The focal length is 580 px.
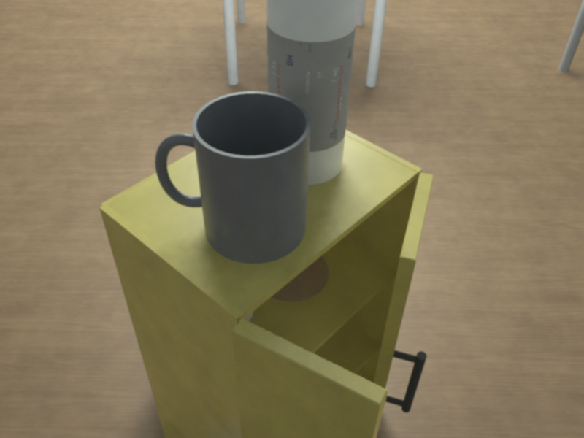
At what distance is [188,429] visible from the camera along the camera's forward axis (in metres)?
0.736

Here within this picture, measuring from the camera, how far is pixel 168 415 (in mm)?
769

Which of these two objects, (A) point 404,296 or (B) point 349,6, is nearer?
(B) point 349,6

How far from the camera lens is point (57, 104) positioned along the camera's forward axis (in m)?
1.503

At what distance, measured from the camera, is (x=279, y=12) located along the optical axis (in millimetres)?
464

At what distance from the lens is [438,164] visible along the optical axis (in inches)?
53.03

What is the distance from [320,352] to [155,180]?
0.351 meters

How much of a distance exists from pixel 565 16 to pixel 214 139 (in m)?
1.850

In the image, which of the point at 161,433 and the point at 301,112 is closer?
the point at 301,112

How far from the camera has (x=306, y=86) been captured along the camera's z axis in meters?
0.497

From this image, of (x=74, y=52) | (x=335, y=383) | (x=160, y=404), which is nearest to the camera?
(x=335, y=383)

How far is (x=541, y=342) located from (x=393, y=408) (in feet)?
0.975

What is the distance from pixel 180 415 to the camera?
726mm

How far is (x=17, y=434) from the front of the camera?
33.84 inches

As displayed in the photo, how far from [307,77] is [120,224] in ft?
0.697

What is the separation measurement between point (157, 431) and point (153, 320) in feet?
1.124

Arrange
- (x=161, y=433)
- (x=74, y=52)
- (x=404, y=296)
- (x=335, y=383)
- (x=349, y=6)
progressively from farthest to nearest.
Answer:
1. (x=74, y=52)
2. (x=161, y=433)
3. (x=404, y=296)
4. (x=349, y=6)
5. (x=335, y=383)

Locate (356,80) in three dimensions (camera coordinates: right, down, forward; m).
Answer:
(0.179, -0.384, 1.616)

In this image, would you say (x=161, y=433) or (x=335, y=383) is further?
(x=161, y=433)

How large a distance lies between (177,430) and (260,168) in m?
0.498

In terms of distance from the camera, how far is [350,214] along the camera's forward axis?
54.2cm

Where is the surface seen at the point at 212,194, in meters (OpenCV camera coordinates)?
(-0.063, -0.019, 0.457)

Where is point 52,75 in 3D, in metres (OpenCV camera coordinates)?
(-0.663, -0.397, 1.609)
